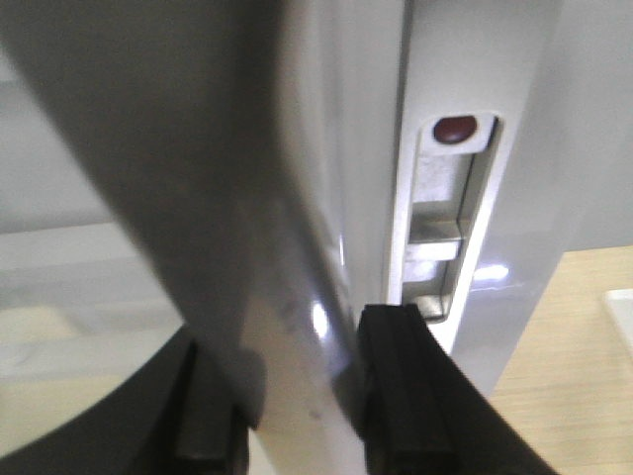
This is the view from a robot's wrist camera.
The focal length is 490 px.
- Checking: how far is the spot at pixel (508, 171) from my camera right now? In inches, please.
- Depth: 6.8 in.
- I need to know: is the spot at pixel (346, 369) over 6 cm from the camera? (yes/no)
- Yes
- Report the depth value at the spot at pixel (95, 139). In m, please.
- Roughly 0.043 m from the viewpoint.
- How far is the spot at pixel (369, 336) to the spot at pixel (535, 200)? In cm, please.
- About 12.1 cm apart.
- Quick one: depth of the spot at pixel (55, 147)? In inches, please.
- The spot at pixel (55, 147) sits about 7.4 in away.
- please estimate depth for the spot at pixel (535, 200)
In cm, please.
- The camera is 18.4 cm from the spot at pixel (535, 200).
